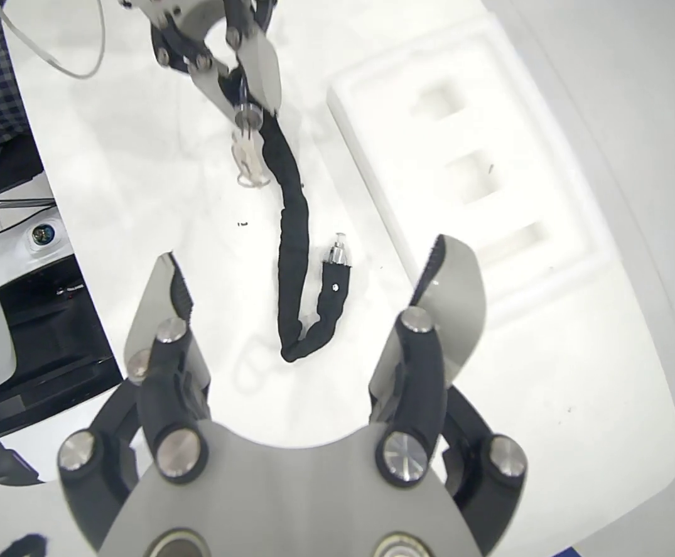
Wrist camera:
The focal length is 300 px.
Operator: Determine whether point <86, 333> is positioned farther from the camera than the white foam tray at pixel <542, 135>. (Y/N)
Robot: Y
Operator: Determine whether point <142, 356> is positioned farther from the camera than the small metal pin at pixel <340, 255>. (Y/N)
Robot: N
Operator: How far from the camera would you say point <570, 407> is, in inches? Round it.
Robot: 15
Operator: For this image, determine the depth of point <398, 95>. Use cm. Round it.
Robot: 32
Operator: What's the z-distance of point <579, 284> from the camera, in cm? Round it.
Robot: 37
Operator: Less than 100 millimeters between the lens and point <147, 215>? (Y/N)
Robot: N
